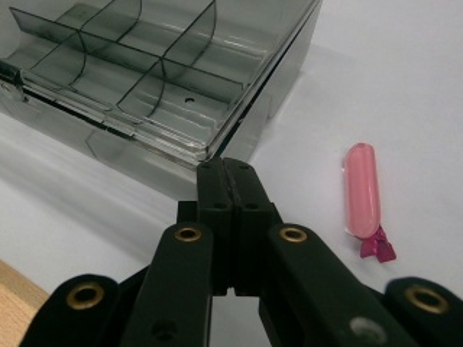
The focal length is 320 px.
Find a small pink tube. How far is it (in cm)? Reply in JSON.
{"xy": [362, 191], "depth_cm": 13.7}
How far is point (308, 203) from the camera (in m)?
0.144
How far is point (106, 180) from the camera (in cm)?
15.7
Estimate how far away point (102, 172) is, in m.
0.160
